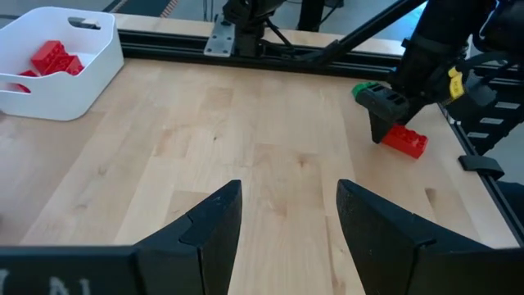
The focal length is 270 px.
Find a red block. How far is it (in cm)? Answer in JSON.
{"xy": [403, 138], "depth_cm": 38.8}
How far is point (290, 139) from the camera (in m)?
0.395
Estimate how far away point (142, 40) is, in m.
0.519
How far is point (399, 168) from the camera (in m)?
0.374
